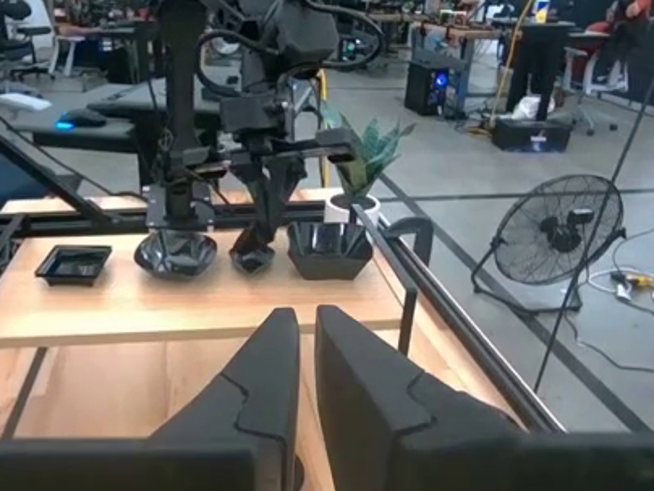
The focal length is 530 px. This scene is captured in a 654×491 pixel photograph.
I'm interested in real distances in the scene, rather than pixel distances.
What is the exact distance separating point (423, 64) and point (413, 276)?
15.567 feet

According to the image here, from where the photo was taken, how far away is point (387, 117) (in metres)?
4.998

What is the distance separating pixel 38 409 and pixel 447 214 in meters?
2.937

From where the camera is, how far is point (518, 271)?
2.395 metres

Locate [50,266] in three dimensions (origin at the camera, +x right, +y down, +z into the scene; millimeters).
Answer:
(-281, 22, 502)

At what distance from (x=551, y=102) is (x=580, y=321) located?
2785mm

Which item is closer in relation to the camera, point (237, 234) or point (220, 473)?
point (220, 473)

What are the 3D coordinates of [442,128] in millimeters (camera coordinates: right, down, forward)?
(1059, -1089, 5064)

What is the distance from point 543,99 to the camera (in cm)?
444.0

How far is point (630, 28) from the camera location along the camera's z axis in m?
4.084

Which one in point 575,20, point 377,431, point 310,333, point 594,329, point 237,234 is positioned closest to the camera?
point 377,431

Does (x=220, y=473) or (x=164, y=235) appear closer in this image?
(x=220, y=473)

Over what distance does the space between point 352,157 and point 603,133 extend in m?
5.223

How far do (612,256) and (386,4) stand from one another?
146.28 inches

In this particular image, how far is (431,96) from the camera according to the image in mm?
5204

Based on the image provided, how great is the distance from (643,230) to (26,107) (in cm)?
319.8

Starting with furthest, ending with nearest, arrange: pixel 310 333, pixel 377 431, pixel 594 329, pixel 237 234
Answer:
pixel 594 329 > pixel 237 234 > pixel 310 333 > pixel 377 431

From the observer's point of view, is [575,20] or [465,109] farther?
[465,109]

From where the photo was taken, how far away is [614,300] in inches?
101.04

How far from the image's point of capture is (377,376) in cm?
7.7

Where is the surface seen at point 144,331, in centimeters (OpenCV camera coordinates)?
(-16.2, 7.6, 45.1)

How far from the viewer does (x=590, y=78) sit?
4.387 m

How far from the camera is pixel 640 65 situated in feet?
14.164
